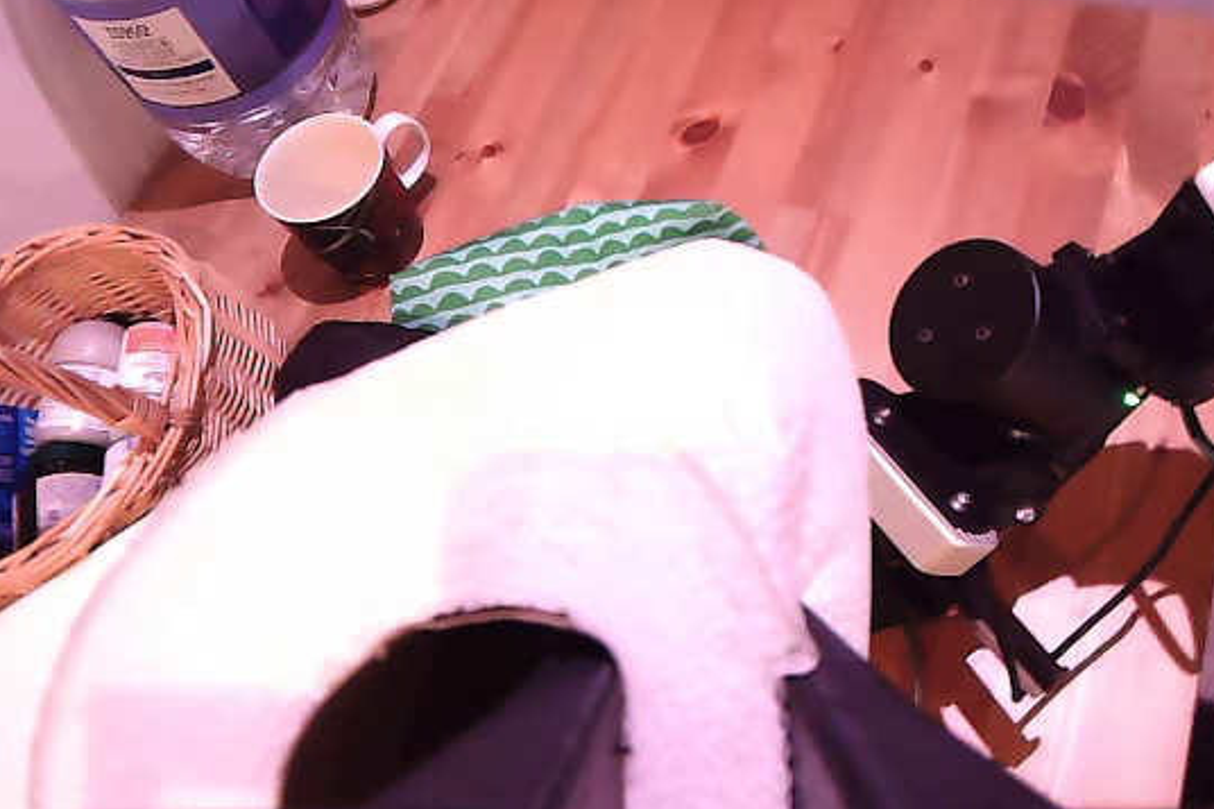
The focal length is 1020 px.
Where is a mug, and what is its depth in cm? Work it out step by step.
Location: (325, 177)
Edge pixels: (342, 114), (342, 273)
Size in pixels = 273 - 114 = 159 px
Physical size ~ 9.7 cm
Depth = focal length * physical size / size in pixels = 1020 * 9.7 / 159 = 62.2 cm
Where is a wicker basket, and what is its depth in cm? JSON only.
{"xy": [84, 273], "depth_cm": 59.1}
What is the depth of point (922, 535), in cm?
38.8
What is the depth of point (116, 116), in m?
0.72
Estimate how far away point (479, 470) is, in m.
0.10
